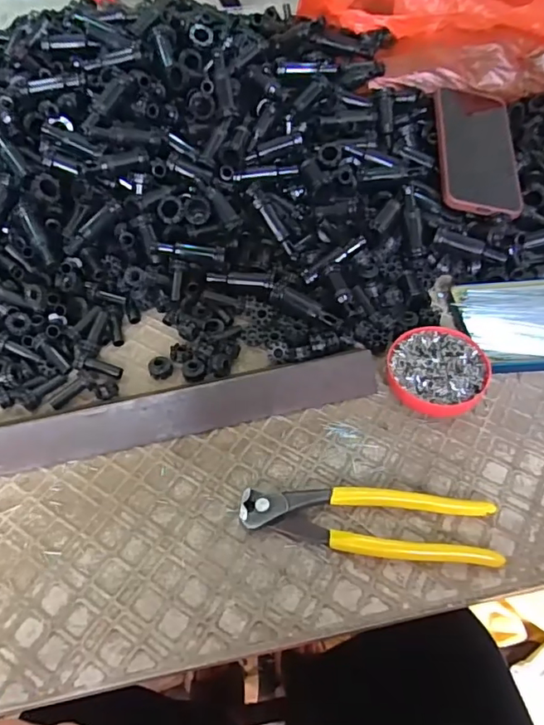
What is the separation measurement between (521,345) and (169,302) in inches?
12.15

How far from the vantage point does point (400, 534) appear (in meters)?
0.345

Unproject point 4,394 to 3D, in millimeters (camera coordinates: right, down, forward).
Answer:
(-212, 25, 412)

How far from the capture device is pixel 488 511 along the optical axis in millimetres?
348

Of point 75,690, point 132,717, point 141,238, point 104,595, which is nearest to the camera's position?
point 75,690

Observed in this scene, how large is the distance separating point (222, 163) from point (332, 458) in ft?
1.006

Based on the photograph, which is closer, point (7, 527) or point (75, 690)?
point (75, 690)

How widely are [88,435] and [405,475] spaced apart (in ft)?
0.769

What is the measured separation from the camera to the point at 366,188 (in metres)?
0.540

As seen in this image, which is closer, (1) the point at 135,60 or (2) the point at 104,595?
(2) the point at 104,595

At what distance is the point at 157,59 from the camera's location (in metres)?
0.559

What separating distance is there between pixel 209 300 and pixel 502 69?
437mm

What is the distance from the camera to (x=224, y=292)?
487 millimetres

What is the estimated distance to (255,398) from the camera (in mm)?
406

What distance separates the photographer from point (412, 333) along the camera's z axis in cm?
43.2

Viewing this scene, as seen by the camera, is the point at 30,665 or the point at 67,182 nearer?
the point at 30,665

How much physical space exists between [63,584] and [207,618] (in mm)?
96

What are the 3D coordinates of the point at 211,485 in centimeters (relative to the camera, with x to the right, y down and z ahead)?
(-4.3, 8.8, 37.0)

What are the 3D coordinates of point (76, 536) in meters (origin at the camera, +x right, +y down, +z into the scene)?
(-0.132, 0.117, 0.349)

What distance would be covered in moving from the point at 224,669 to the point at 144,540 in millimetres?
588

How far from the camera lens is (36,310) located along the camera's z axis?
0.450 metres

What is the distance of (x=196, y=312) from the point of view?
478 mm

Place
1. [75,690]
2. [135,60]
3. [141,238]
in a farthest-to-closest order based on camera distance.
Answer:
1. [135,60]
2. [141,238]
3. [75,690]
